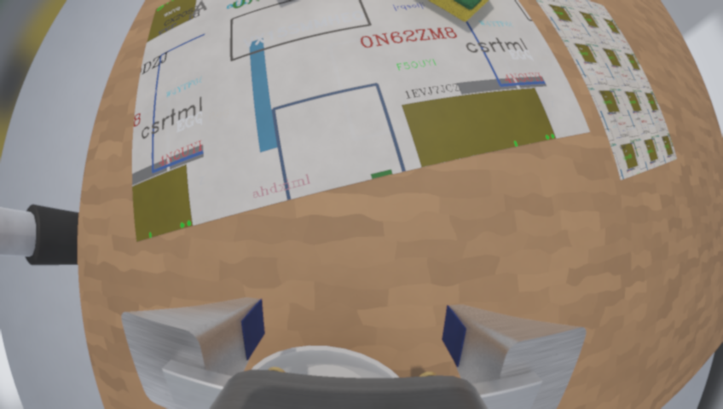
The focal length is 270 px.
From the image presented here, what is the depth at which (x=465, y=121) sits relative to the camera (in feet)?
0.718

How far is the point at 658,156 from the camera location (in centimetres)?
22.0

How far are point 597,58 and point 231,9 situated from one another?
474mm

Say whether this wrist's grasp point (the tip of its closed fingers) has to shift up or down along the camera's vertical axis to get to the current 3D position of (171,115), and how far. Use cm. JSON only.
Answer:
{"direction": "up", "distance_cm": 13.9}

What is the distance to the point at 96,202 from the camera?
20.8cm

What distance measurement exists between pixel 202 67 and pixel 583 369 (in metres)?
0.513

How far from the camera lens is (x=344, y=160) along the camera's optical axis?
8.40 inches

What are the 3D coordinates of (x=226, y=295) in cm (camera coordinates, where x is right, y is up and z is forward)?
(-11.1, -7.4, 19.8)

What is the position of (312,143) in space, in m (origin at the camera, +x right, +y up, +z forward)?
(-0.039, 0.049, 0.215)

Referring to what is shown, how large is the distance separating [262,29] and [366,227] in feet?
0.752

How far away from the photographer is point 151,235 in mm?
204

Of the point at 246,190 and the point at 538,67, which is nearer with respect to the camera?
the point at 246,190

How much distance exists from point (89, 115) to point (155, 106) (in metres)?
2.046

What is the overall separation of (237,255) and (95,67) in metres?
2.546

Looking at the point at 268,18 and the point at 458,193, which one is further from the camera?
the point at 268,18

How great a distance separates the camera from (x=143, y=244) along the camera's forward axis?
20.3cm

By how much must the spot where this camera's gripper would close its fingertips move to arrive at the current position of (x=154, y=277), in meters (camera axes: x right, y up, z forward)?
(-0.189, -0.018, 0.092)

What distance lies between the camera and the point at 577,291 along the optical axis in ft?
0.650

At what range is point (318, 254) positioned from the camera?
20.4 cm

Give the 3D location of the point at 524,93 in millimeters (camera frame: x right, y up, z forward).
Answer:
(162, 111, 224)

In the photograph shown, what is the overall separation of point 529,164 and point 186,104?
331mm

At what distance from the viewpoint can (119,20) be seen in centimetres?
132.3

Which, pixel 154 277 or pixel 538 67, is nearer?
pixel 154 277

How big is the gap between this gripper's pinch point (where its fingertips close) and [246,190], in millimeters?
149

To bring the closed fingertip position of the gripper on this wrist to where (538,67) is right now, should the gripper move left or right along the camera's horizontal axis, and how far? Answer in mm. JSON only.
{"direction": "right", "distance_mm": 196}
